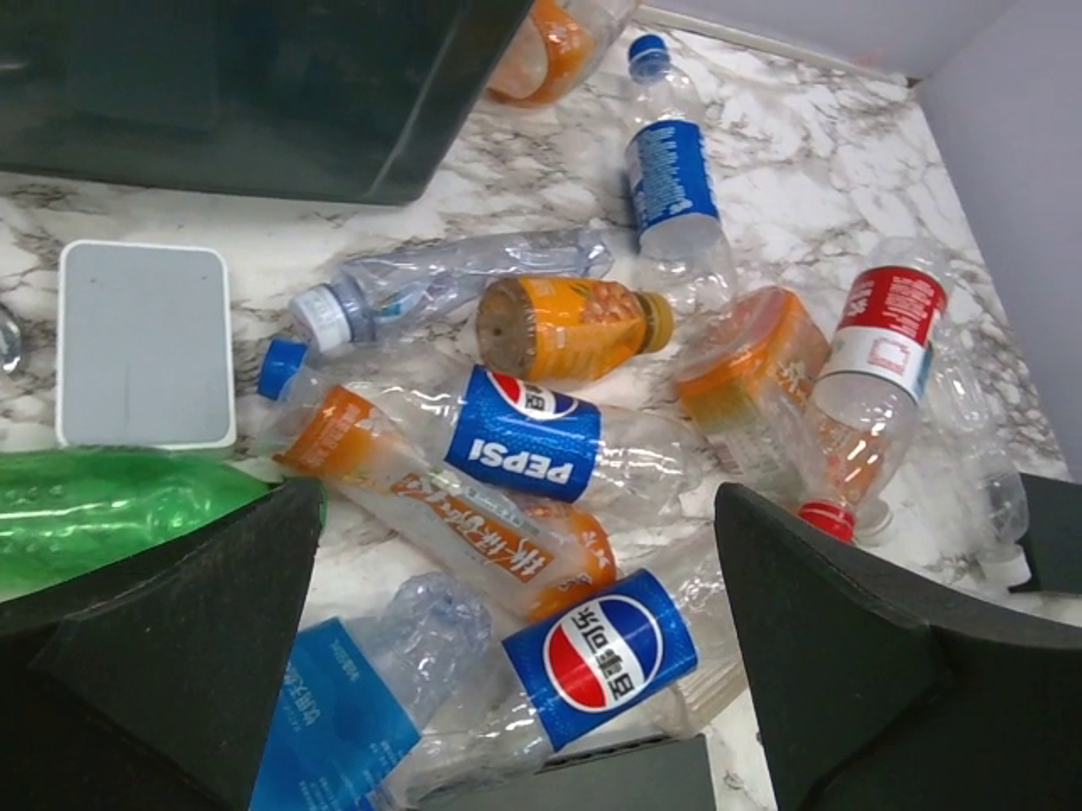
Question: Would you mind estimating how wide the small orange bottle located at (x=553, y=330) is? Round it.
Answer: Looks like 2 inches.

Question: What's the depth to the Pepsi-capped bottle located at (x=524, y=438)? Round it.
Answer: I'd estimate 13 inches.

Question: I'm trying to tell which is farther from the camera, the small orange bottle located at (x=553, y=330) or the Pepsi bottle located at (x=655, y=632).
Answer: the small orange bottle

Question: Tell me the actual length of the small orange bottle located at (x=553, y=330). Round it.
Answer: I'd put the small orange bottle located at (x=553, y=330) at 5 inches.

